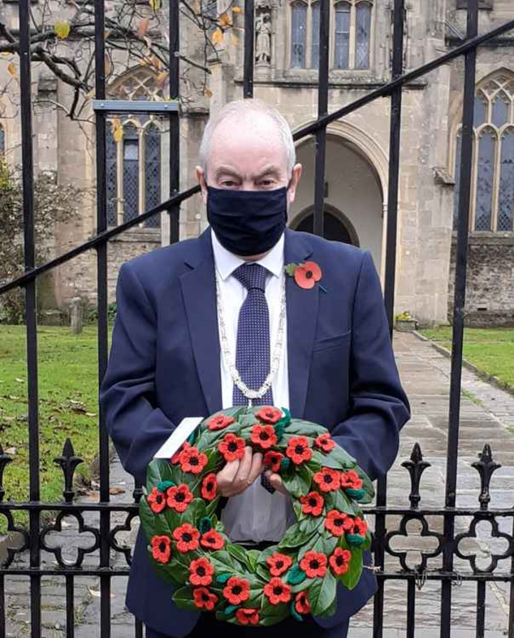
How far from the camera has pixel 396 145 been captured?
263cm

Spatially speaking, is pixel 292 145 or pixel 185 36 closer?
pixel 292 145

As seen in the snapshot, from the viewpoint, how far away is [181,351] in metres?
2.05

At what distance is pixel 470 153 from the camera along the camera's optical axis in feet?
8.80

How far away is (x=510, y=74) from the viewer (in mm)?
21109

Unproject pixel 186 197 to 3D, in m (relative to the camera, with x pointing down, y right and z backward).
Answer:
(-0.45, -0.26, -2.76)

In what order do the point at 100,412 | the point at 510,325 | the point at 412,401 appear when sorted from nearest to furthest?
1. the point at 100,412
2. the point at 412,401
3. the point at 510,325

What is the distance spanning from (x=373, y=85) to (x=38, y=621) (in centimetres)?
1697

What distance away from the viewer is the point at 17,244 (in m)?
14.9

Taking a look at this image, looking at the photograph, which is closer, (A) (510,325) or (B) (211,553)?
(B) (211,553)

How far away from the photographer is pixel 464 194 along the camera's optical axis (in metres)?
2.56

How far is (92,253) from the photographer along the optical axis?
20172 millimetres

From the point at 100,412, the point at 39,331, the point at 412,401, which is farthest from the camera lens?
the point at 39,331

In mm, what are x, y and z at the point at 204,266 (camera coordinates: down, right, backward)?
(-151, -153, -2133)

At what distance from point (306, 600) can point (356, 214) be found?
66.5 ft

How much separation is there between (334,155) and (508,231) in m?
5.46

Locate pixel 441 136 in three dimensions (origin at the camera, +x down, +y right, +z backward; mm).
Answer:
(-4818, 4858, -19547)

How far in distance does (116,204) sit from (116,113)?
18.2 meters

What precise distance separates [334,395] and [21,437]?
4.87m

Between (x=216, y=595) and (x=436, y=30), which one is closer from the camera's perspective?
(x=216, y=595)

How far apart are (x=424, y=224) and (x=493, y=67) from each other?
5.48 meters

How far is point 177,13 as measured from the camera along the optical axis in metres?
2.60

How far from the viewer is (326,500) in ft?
5.99
